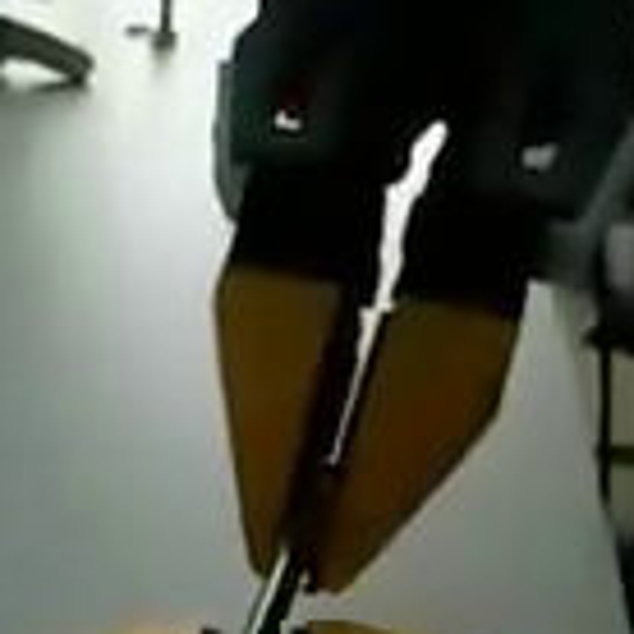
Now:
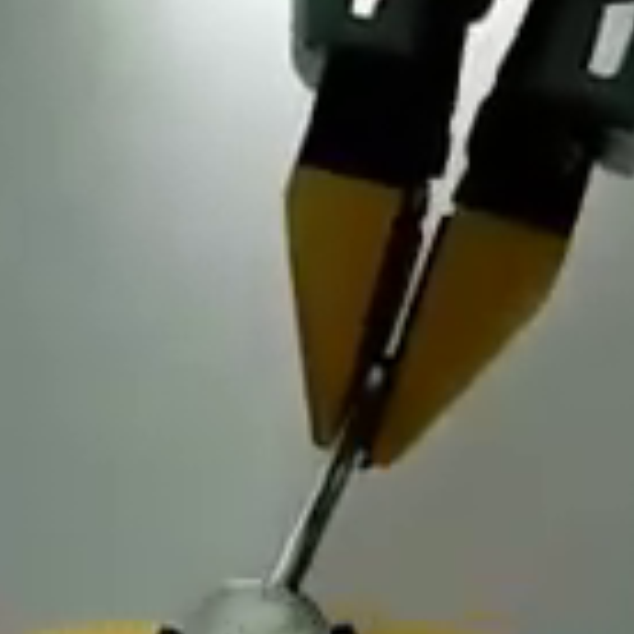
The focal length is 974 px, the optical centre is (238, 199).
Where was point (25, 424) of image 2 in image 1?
out of view
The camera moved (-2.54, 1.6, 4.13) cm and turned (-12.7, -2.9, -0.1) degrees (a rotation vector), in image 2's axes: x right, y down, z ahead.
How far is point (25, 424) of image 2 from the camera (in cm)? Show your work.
Same point in image 1: out of view, so can't triangulate
Depth: about 23.1 cm
